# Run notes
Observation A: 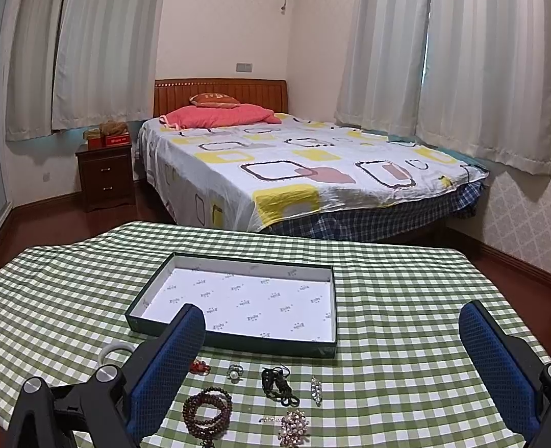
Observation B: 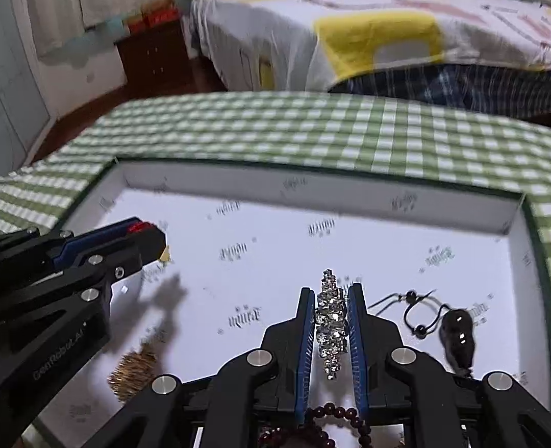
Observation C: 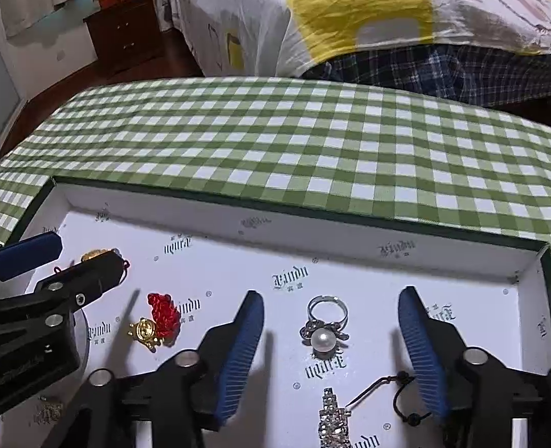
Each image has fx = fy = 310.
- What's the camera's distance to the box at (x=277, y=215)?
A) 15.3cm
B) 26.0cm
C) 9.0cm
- A
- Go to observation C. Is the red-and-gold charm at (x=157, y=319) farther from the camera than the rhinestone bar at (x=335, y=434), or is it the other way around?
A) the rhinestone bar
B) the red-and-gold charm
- B
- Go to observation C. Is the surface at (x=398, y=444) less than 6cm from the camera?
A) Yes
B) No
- B
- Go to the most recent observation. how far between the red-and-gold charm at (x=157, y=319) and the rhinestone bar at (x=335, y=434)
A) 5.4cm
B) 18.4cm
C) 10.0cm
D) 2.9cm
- C
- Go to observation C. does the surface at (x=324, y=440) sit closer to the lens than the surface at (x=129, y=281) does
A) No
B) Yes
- B
